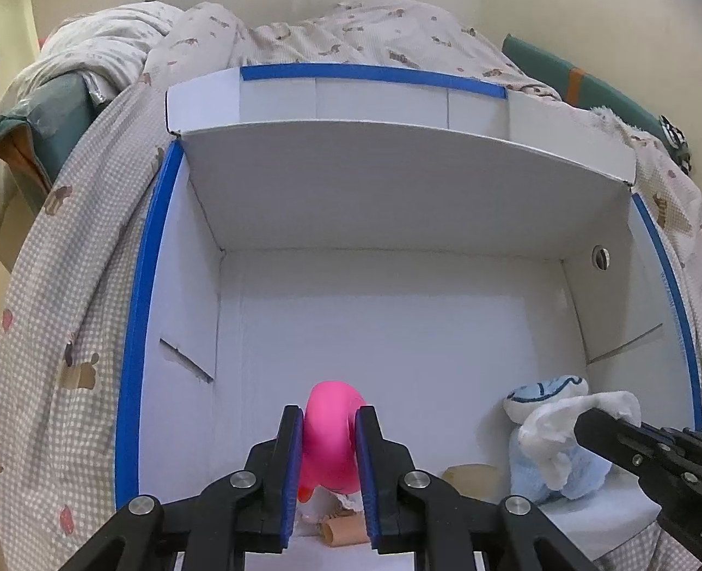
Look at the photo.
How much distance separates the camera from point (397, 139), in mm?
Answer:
180 mm
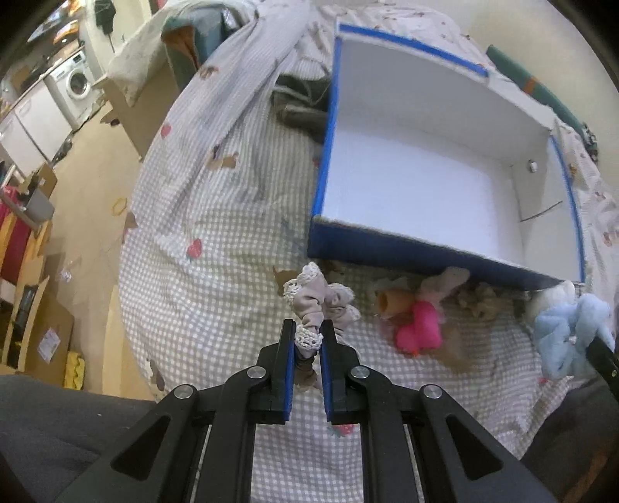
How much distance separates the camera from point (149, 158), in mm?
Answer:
270 mm
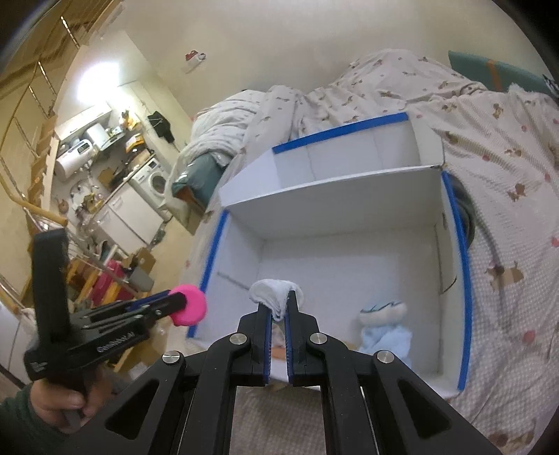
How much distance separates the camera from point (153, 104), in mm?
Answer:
2509 mm
